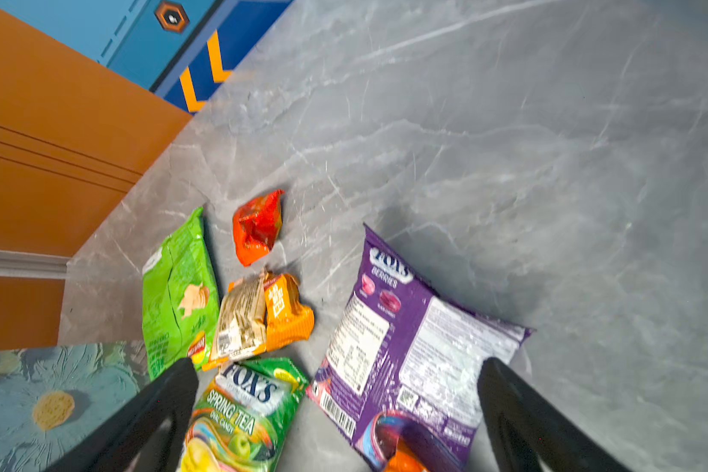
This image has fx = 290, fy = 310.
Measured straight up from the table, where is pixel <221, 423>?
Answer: 45 mm
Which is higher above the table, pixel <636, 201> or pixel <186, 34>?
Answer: pixel <186, 34>
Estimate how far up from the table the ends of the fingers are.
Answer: 164 mm
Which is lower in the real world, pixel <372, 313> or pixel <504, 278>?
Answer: pixel <504, 278>
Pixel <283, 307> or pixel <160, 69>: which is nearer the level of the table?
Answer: pixel <283, 307>
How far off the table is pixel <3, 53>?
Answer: 242 mm
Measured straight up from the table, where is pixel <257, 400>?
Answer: 29 mm
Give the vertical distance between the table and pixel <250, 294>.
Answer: 21 mm
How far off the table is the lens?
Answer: 251 mm
